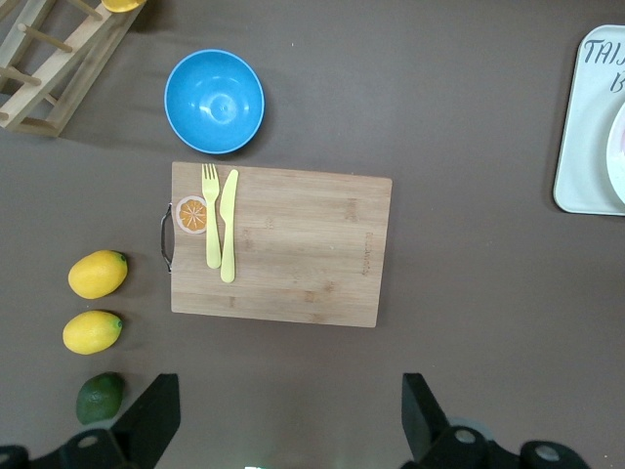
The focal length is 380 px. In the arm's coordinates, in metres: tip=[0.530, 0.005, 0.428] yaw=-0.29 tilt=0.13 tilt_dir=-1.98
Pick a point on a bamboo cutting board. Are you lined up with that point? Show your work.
Bamboo cutting board: at (311, 229)
Going straight down, the gripper lands at: (313, 219)
Offset right in the picture ≈ -0.004 m
Offset up in the picture ≈ -0.015 m
Picture right, in the arm's axes = (cos(yaw), sin(yaw)) = (cos(-0.29), sin(-0.29)) = (0.958, -0.286)
Picture up, in the arm's axes = (-sin(yaw), cos(yaw)) = (0.286, 0.958)
Move = offset right × picture right + offset up × picture up = -0.004 × (0.958, -0.286) + (-0.015) × (0.286, 0.958) = (-0.008, -0.013) m
Target = tip + move = (0.530, 0.005) + (-0.008, -0.013) = (0.522, -0.008) m
Length of the move = √((-0.008)² + (-0.013)²) = 0.015 m
Lined up (within 0.02 m)? 0.015 < 0.02, so yes
